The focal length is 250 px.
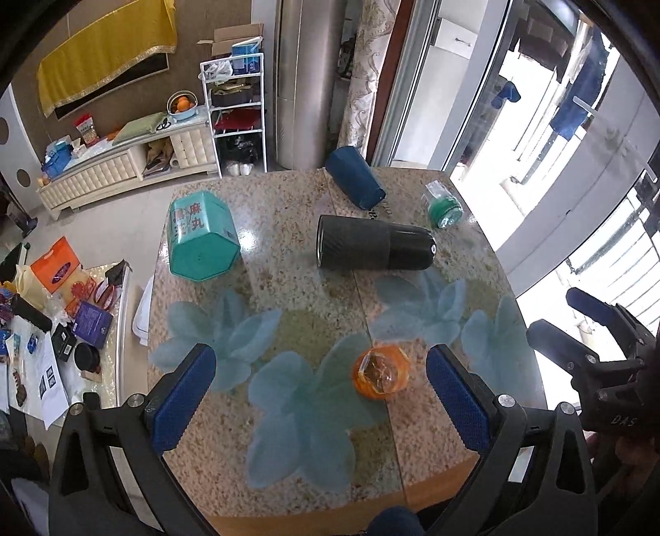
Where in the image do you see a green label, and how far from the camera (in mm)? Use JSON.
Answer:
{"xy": [441, 205], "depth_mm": 390}

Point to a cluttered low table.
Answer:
[49,330]

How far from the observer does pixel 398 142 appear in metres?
1.301

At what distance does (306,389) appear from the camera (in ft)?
0.911

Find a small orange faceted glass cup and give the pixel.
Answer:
(382, 373)

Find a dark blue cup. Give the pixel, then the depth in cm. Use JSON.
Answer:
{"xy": [354, 176], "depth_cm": 39.1}

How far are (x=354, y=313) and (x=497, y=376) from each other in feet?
0.822

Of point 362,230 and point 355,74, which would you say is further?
point 355,74

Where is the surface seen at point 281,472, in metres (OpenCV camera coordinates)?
(-0.053, 0.229, 0.222)

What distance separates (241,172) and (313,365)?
1361 millimetres

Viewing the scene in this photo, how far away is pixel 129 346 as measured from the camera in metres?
0.560

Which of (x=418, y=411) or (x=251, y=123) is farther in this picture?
(x=251, y=123)

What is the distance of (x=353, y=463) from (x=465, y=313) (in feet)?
0.885

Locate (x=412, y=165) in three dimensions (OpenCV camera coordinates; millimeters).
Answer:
(556, -707, 1469)

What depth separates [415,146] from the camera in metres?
1.349

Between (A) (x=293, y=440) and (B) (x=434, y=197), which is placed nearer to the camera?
(A) (x=293, y=440)

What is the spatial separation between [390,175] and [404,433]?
46.3 centimetres

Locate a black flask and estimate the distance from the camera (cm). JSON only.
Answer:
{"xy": [373, 248], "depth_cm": 31.1}

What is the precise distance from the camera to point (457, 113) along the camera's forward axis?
0.661 metres

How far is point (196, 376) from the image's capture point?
87 millimetres

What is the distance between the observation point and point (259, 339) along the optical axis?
0.991 ft

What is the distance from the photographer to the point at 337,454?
24.0 cm

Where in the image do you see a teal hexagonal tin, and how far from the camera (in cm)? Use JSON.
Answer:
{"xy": [202, 236], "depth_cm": 26.7}
